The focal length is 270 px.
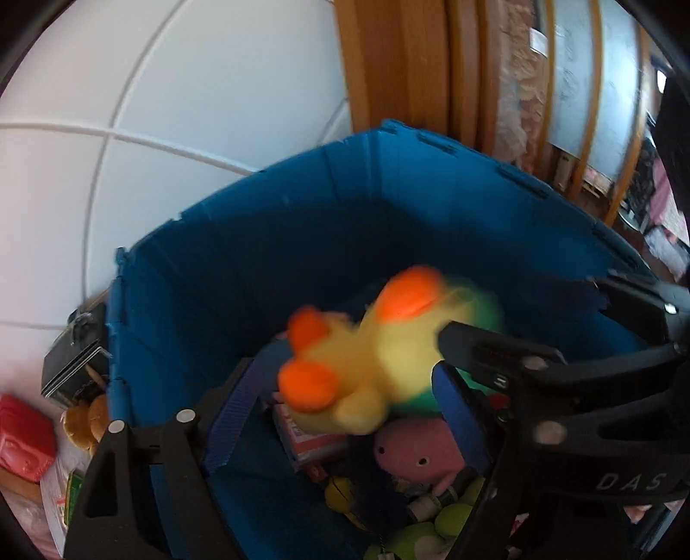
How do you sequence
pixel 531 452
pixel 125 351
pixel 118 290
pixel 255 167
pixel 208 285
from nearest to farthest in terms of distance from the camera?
1. pixel 531 452
2. pixel 125 351
3. pixel 118 290
4. pixel 208 285
5. pixel 255 167

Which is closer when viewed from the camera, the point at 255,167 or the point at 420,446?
the point at 420,446

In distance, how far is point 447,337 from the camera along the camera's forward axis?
0.316ft

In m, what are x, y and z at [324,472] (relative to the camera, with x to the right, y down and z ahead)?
(-0.026, 0.237, 0.289)

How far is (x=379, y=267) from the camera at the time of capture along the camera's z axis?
0.472 metres

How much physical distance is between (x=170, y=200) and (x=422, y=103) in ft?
1.720

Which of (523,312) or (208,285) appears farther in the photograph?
(208,285)

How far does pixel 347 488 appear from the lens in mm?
263

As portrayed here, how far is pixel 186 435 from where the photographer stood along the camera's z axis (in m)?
0.062

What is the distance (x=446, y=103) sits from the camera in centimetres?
43.2

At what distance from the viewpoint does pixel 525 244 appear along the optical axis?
0.225 meters

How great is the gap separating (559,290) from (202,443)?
0.305 meters

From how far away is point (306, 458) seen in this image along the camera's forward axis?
0.853ft

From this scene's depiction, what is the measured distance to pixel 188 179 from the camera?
39.0 centimetres

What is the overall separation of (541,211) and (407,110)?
0.395m

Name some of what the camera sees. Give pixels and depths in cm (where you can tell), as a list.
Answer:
- pink pig plush (414,452): 21.3 cm
- black case (73,366)
- red box (319,435)
- white tiled wall (173,86)
- red bag (24,435)
- blue crate (268,241): 33.3 cm

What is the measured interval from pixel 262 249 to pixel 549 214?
13.21 inches

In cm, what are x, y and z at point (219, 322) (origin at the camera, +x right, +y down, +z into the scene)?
(-18.2, 4.6, 35.7)
